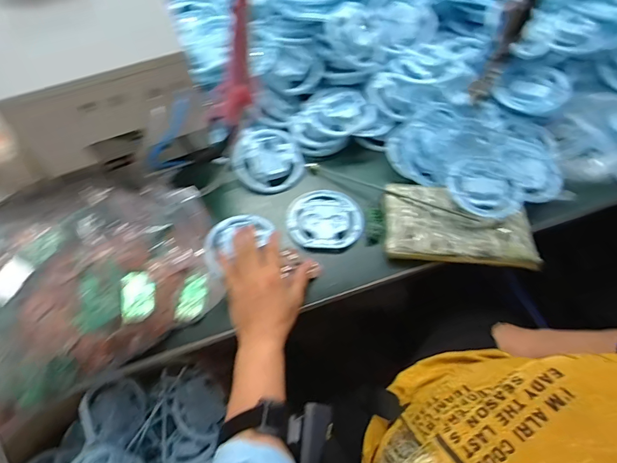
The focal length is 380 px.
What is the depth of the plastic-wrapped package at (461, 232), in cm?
55.6
